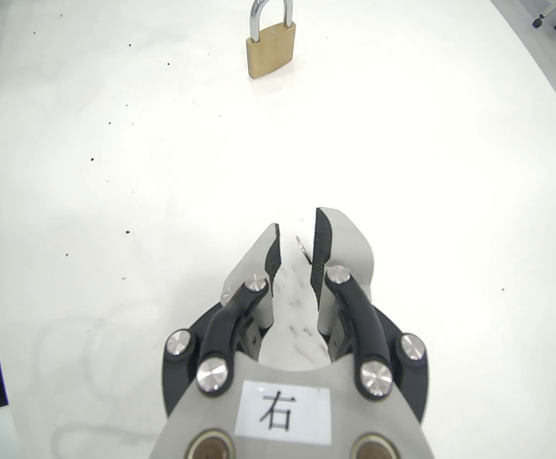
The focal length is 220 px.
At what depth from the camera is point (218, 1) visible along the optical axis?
0.209m

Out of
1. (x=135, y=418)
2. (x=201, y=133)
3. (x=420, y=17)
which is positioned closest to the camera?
(x=135, y=418)

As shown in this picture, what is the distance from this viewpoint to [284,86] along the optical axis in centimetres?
19.0

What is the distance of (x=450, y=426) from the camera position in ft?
0.455

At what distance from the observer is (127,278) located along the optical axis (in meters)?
0.153

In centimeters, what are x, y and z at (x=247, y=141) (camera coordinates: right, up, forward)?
(-2.3, 7.2, 17.7)

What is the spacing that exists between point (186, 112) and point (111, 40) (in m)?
0.123

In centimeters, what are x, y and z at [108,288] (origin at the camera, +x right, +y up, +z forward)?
(-11.7, -4.1, 15.2)

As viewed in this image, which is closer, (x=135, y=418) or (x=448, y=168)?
(x=135, y=418)

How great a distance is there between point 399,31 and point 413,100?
9.0cm

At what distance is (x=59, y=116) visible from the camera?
18.0 cm

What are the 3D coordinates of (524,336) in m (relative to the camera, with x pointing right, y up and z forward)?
(0.197, -0.086, 0.153)

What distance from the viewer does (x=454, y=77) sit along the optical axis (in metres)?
0.201

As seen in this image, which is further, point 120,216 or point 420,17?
point 420,17

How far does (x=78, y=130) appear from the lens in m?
0.177

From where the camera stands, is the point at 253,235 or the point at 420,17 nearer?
the point at 253,235

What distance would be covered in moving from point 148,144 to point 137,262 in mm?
94

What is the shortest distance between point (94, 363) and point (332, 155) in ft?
0.747

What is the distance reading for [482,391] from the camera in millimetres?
144

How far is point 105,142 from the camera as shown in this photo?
0.574 ft

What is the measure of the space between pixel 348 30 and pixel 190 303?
28.7 centimetres

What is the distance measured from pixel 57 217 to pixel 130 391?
0.447 ft

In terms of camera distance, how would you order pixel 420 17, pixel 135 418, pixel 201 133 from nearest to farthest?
pixel 135 418 → pixel 201 133 → pixel 420 17
